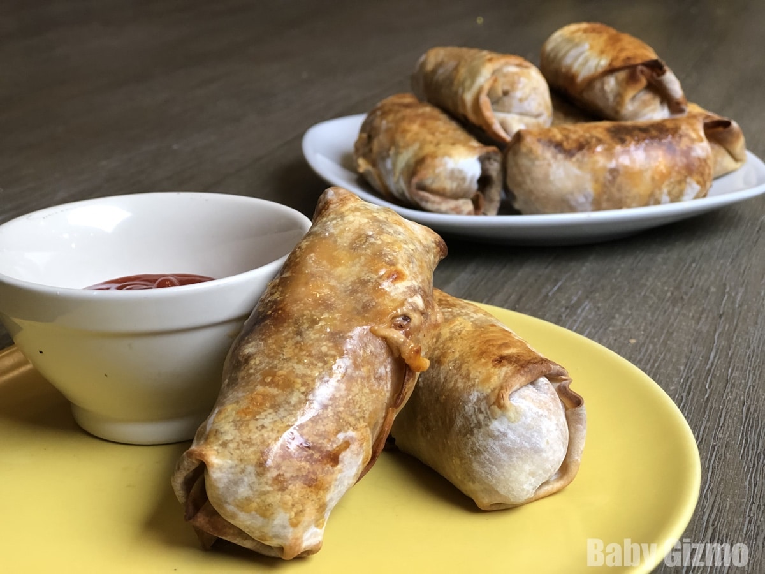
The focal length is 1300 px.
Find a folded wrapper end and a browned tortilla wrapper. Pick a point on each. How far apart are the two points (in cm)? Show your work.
Folded wrapper end: at (213, 518), depth ≈ 35.4 cm
Browned tortilla wrapper: at (313, 380), depth ≈ 35.9 cm
Difference in the image plane ≈ 4.6 cm
Depth difference = 35.9 - 35.4 = 0.5 cm
Total distance = √(difference in the image plane² + depth difference²) = √(4.6² + 0.5²) = 4.6 cm
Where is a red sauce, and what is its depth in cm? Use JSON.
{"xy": [149, 280], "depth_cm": 46.0}
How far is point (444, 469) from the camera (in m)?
0.393
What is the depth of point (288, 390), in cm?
35.7
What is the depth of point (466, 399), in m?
0.387
